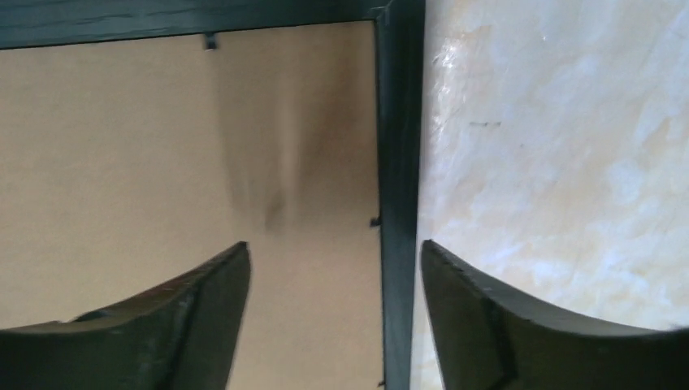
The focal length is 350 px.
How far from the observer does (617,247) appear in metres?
0.18

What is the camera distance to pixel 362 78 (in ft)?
0.43

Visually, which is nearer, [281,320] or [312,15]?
[312,15]

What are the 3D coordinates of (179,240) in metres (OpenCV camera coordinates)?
(-0.081, 0.021, 0.171)

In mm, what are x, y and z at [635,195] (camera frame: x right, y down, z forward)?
(133, -1, 159)

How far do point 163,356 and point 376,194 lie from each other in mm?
106

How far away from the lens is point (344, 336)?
216 millimetres

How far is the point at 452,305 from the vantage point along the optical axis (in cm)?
10.7

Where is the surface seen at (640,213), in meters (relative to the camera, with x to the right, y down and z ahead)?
(0.140, 0.007, 0.164)

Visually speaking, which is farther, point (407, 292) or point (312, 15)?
point (407, 292)

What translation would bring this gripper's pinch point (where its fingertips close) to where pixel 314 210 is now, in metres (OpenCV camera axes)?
(-0.010, -0.014, 0.015)

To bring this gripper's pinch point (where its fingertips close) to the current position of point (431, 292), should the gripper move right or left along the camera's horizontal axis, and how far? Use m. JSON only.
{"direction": "right", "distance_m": 0.036}

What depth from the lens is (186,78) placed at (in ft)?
0.43

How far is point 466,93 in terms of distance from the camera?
13.5 centimetres

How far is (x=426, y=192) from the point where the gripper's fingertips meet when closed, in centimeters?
4.8

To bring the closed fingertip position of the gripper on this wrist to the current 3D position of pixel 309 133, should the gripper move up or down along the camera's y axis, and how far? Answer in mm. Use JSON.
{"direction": "up", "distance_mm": 46}

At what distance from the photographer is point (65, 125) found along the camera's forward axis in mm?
140

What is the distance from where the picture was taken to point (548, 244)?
17.5 cm

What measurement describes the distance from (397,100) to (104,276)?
176 mm

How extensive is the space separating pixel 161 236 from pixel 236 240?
0.118 ft

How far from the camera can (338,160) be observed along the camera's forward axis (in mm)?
149

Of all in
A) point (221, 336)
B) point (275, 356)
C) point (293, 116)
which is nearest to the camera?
point (221, 336)

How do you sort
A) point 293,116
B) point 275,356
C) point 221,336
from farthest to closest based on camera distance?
point 275,356, point 293,116, point 221,336

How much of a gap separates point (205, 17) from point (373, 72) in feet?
0.20

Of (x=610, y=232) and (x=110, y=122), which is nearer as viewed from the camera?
(x=110, y=122)

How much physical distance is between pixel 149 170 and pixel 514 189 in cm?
16.2

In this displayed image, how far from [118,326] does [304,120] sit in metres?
0.10
